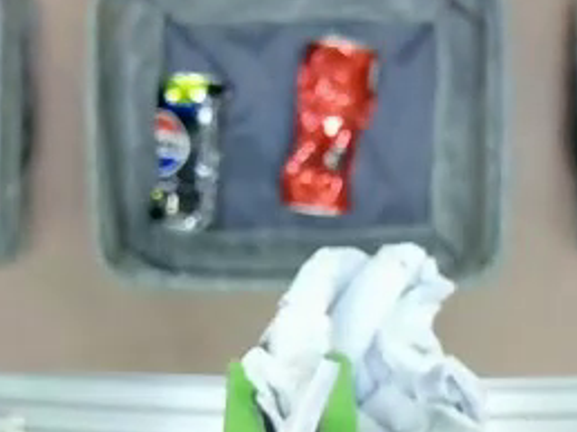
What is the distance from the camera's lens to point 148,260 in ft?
1.977

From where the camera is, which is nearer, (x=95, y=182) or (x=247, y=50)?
(x=95, y=182)

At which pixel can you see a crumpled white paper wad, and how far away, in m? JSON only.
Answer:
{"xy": [365, 339], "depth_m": 0.140}

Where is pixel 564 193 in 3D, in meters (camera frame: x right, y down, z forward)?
(0.219, -0.017, 0.624)

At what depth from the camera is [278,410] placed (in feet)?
0.428

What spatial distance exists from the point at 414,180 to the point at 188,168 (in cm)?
17.2

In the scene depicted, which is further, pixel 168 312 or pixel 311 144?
pixel 168 312

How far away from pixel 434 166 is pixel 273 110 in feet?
0.426

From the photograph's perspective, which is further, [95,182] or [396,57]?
[396,57]

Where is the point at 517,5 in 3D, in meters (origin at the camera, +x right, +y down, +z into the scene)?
(0.180, -0.164, 0.609)

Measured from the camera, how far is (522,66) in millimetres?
614

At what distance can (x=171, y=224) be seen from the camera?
58.0 centimetres

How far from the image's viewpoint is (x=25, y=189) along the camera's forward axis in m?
0.627

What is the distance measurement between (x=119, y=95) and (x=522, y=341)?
369 mm

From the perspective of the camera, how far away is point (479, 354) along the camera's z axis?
63.8cm

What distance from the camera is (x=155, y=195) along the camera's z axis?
58.3 cm

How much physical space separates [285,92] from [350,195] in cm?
9.5

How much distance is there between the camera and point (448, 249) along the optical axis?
2.012ft
